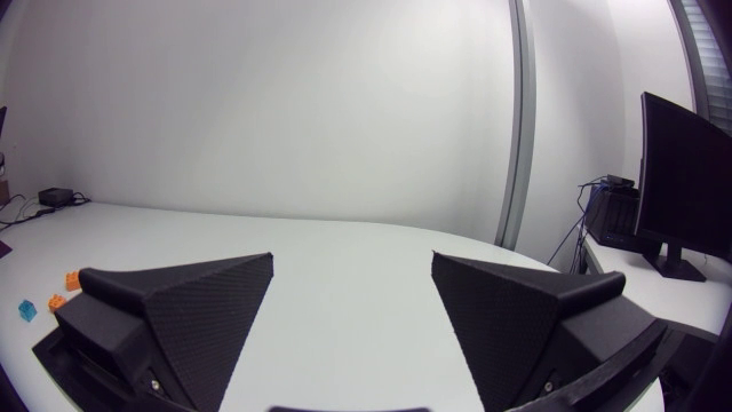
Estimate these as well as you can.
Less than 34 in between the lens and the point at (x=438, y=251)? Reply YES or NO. YES
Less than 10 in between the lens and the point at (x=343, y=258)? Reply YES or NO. NO
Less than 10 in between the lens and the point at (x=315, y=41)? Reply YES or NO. NO
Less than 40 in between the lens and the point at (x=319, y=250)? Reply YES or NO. YES
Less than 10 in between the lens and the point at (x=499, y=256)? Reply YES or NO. NO
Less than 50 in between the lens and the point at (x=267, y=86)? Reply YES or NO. YES
